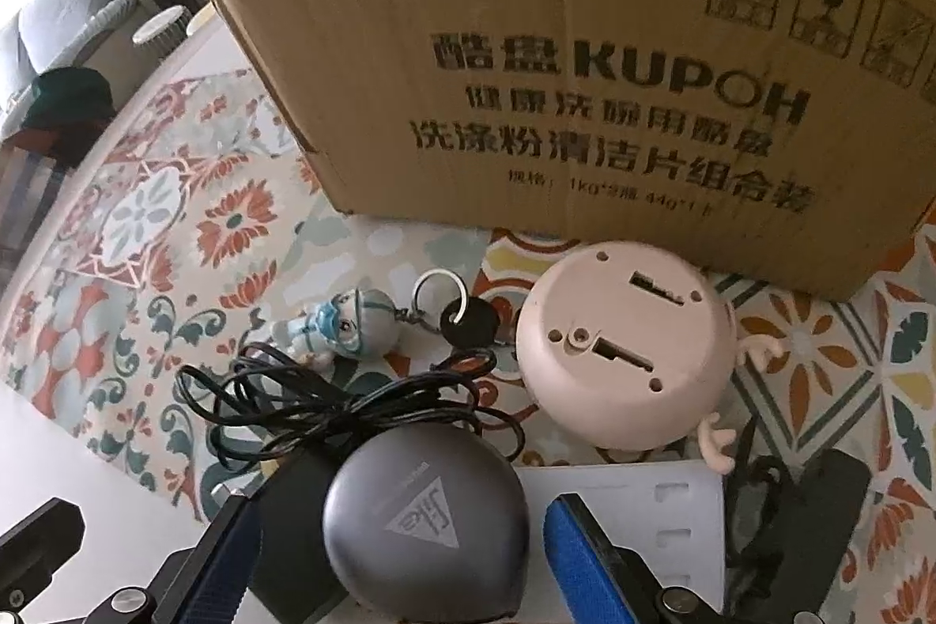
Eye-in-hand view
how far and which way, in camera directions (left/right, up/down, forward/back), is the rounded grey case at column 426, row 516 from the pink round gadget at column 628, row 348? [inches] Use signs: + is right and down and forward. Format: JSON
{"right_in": -2, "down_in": 2, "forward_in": -1}
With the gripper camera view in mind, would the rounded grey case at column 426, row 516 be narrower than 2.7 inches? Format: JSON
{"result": true}
